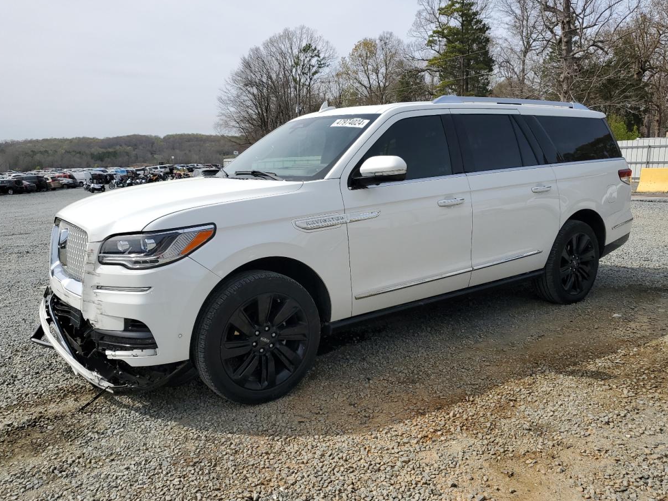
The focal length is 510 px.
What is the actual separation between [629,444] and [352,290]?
1.87 metres

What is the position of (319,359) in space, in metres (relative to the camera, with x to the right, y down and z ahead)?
(-0.12, 0.87, 4.06)

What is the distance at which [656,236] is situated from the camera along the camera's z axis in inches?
358

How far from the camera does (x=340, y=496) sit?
97.2 inches

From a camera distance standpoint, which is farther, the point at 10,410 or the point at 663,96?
the point at 663,96

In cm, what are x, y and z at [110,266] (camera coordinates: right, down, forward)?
(-127, 9, 292)

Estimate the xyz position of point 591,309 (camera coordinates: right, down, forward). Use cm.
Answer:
(256, 59, 512)

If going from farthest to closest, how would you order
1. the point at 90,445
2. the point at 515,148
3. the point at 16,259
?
1. the point at 16,259
2. the point at 515,148
3. the point at 90,445

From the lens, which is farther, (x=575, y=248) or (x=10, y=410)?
(x=575, y=248)

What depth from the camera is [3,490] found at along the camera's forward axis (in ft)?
8.38

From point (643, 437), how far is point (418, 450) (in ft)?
4.20

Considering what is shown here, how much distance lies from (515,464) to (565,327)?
7.66ft

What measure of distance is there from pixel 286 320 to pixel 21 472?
165 centimetres

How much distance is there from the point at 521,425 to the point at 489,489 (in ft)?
2.19

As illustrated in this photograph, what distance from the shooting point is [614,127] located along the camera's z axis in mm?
29300

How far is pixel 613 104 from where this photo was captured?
29.8m

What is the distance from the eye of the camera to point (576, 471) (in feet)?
8.54

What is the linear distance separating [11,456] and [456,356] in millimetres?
3050

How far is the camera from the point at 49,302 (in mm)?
3714

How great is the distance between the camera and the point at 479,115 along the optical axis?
4521mm

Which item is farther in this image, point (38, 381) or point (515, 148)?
point (515, 148)

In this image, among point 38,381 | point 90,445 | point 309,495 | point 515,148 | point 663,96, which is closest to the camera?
point 309,495

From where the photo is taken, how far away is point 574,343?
428 centimetres
